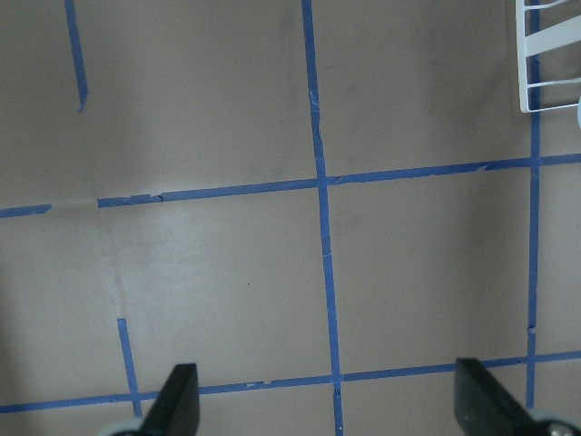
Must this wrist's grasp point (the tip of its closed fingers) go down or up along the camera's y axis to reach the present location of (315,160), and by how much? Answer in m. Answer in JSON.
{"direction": "up", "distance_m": 0.121}

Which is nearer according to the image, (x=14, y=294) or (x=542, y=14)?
(x=542, y=14)

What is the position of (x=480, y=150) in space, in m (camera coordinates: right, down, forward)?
(0.207, -0.074, 0.464)

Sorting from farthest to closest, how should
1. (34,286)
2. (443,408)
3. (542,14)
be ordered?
(443,408)
(34,286)
(542,14)

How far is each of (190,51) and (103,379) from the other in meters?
0.396

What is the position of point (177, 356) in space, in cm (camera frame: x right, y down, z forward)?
(-13.8, 16.6, 50.6)

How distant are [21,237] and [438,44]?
50.5cm

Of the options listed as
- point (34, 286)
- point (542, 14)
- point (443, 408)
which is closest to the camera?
point (542, 14)

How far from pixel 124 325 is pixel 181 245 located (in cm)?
12.0

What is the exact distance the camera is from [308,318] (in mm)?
499

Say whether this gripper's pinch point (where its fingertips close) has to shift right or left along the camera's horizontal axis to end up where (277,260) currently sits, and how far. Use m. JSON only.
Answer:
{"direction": "left", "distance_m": 0.029}

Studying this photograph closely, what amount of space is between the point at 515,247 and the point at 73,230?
50.3cm

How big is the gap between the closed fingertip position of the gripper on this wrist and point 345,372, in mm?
379

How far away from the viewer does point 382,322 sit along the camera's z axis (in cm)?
50.1

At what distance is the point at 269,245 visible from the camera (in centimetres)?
48.2

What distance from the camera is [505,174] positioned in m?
0.469

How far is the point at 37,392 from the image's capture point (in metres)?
0.513

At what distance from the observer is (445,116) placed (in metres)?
0.457

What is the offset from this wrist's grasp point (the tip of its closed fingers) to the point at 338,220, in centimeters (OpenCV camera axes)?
(4.0, -5.5, 31.7)

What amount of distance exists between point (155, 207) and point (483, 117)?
0.373 meters

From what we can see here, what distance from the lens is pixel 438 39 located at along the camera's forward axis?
0.442 meters

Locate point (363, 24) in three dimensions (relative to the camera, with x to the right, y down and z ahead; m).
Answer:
(0.074, -0.201, 0.438)

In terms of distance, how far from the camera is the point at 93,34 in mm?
437

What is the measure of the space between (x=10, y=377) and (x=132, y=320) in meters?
0.172

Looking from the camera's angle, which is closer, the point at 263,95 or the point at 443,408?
the point at 263,95

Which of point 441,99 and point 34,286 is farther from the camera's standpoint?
point 34,286

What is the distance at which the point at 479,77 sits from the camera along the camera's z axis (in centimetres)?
45.0
